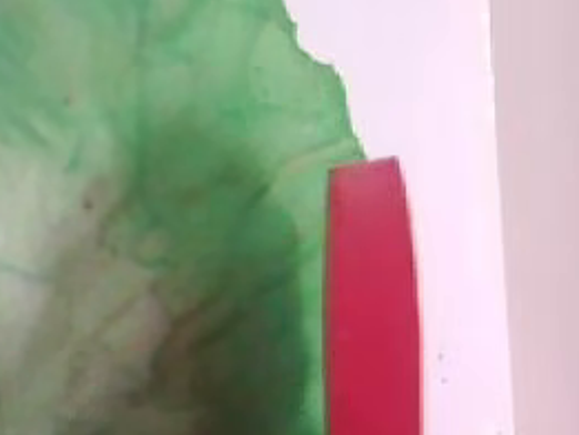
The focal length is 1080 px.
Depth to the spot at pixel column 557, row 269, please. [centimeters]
about 26.7 cm
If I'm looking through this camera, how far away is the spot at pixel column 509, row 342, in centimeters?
about 27.7 cm
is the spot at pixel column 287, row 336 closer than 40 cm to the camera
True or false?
true
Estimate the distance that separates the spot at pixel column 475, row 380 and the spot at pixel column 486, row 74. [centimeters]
about 7.5 cm
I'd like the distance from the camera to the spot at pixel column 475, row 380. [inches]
about 10.5 in
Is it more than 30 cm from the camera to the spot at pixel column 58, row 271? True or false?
false
